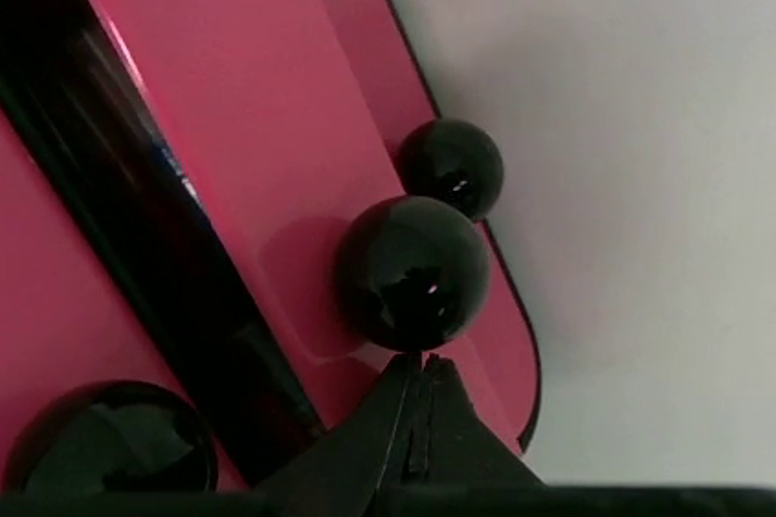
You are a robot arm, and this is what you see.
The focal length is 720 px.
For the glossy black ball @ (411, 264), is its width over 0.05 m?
No.
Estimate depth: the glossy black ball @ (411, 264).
Approx. 12.9 cm.
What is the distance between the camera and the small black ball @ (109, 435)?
Approx. 10.8 cm.
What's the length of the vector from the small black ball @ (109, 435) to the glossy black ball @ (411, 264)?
Approx. 5.6 cm.
